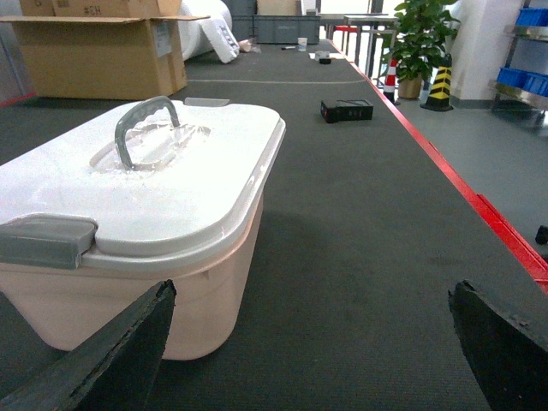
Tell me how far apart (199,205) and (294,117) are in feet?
2.68

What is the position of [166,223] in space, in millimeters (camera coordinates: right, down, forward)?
(-77, 7, 234)

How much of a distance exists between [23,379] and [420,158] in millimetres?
757

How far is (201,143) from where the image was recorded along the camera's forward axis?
0.37 m

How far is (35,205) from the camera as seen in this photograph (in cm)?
25.2

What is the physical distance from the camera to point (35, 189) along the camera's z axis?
275 millimetres

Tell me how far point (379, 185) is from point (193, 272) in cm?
49.3

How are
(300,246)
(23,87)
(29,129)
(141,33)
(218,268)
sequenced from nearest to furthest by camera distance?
(218,268), (300,246), (29,129), (141,33), (23,87)

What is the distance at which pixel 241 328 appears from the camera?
0.36m

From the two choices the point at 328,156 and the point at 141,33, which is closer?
the point at 328,156

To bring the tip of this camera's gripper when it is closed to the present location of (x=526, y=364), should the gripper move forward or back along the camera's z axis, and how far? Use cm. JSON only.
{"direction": "back", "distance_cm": 2.6}

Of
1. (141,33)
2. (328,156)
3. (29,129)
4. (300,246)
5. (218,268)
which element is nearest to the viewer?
(218,268)

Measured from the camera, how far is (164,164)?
1.040 ft

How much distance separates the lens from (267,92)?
130.8 centimetres

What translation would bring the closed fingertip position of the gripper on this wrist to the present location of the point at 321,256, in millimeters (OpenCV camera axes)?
(47, 36, 360)

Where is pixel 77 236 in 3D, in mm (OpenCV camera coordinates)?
(-127, 15, 214)

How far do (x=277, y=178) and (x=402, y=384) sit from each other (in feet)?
1.45

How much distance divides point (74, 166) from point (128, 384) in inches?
11.65

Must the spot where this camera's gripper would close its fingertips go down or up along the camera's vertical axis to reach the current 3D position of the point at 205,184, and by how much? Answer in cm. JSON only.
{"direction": "up", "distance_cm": 4.6}

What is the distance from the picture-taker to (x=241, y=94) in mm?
1261

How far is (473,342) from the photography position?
3.57 inches

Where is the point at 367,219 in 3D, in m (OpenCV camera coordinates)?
(0.139, 0.011, 0.544)

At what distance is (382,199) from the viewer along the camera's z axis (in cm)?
60.1

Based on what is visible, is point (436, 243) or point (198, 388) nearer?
point (198, 388)

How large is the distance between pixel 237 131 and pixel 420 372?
12.37 inches

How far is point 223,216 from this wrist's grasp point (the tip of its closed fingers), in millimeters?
150

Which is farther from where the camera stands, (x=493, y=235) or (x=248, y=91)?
(x=248, y=91)
